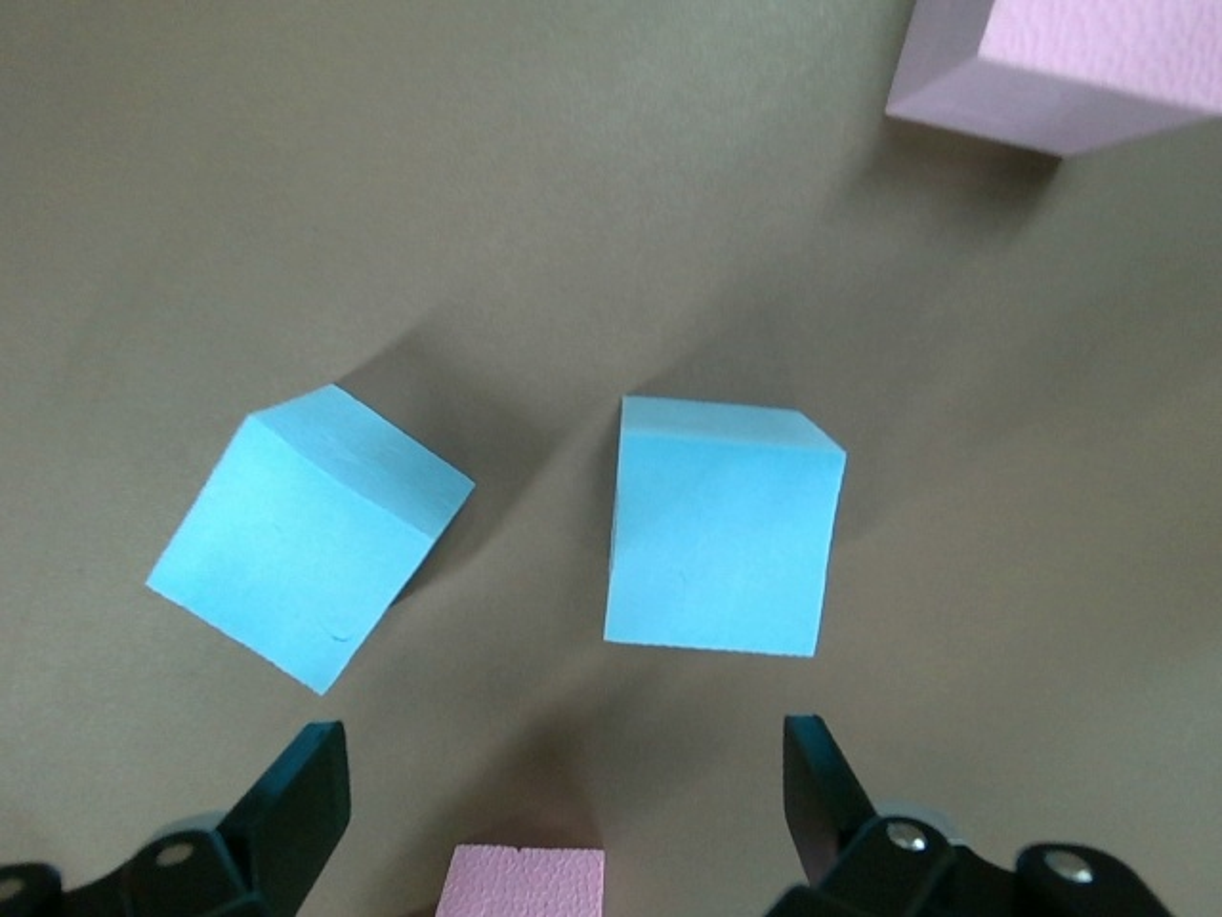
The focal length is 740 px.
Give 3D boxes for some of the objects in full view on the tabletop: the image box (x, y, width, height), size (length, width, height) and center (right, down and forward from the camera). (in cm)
blue foam cube: [605, 397, 241, 258], [6.2, 5.8, 5.8], [3.0, 1.6, 22.6] cm
blue foam cube: [147, 386, 327, 307], [6.2, 5.8, 5.8], [-8.7, 2.0, 23.0] cm

